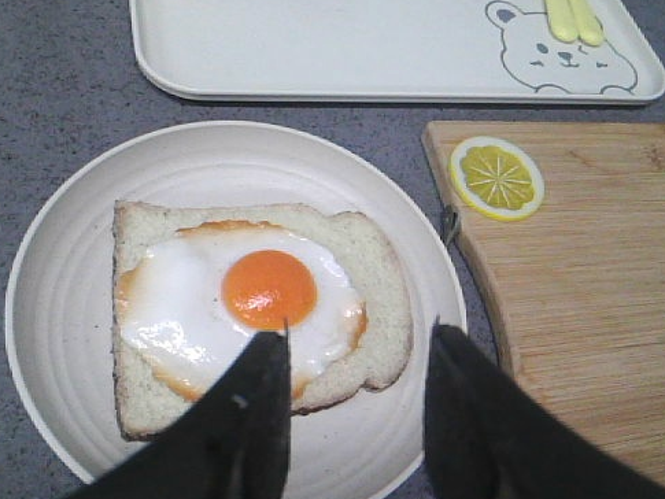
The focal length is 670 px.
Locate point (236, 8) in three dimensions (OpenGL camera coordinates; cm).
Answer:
(-6.1, 15.4, -42.9)

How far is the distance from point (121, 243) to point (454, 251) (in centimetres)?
17.3

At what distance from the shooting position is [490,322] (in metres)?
0.348

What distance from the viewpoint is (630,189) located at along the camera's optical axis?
0.412m

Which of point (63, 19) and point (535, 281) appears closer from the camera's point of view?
point (535, 281)

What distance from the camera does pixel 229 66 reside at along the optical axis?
0.401 metres

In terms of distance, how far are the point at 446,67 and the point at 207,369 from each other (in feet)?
0.901

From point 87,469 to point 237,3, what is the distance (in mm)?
300

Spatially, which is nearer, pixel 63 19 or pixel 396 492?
pixel 396 492

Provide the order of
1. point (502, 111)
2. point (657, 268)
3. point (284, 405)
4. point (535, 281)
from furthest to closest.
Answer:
point (502, 111) → point (657, 268) → point (535, 281) → point (284, 405)

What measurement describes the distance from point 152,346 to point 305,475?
0.082 m

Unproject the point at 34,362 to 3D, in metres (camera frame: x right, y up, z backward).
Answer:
(-0.114, -0.043, -0.269)

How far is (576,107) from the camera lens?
1.523 feet

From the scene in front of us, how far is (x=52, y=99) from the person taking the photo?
359 mm

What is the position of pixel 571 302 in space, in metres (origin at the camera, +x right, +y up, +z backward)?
(0.126, -0.028, -0.354)

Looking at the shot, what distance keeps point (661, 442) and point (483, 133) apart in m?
0.193

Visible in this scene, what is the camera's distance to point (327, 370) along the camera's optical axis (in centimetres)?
29.8

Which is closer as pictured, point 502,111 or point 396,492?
point 396,492

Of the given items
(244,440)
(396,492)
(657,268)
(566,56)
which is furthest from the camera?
(566,56)

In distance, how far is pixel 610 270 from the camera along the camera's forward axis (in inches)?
14.71

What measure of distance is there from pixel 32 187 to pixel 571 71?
36.5 cm

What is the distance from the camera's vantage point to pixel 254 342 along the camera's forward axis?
106mm

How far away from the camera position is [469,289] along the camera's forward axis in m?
0.358
